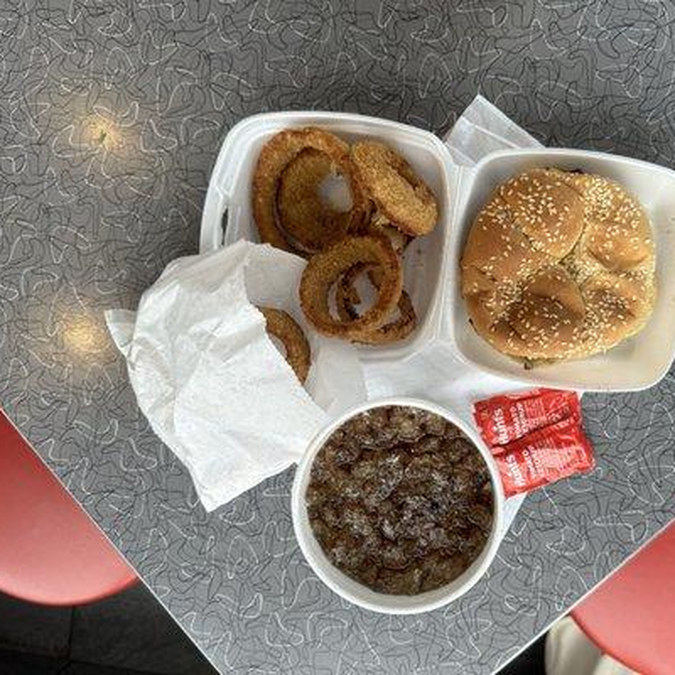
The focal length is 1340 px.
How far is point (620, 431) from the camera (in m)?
0.84
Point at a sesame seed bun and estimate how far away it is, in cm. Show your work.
Position in the image: (559, 265)
Edge pixels: (469, 314), (647, 218)
Size in pixels = √((647 − 469)² + (314 − 218)²) = 202 px
Physical size ≈ 11.8 cm
Depth = focal length × physical size ÷ size in pixels = 1340 × 11.8 ÷ 202 = 78.3 cm
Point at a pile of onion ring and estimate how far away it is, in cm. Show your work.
Position in the image: (346, 230)
Edge pixels: (302, 127), (392, 341)
Size in pixels = √((392 − 302)² + (341 − 127)²) = 232 px
Physical size ≈ 14.0 cm
Depth = focal length × physical size ÷ size in pixels = 1340 × 14.0 ÷ 232 = 80.9 cm
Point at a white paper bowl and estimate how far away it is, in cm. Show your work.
Position in the image: (358, 588)
Edge pixels: (292, 485), (486, 569)
Size in pixels = √((486 − 292)² + (569 − 485)²) = 211 px
Physical size ≈ 12.3 cm
Depth = focal length × physical size ÷ size in pixels = 1340 × 12.3 ÷ 211 = 78.1 cm
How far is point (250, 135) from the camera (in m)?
0.81
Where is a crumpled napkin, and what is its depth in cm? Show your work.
Position in the image: (230, 367)
Edge pixels: (189, 259), (270, 475)
Size in pixels = √((270 − 189)² + (475 − 259)²) = 231 px
Physical size ≈ 13.5 cm
Depth = focal length × physical size ÷ size in pixels = 1340 × 13.5 ÷ 231 = 78.3 cm
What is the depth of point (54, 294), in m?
0.85
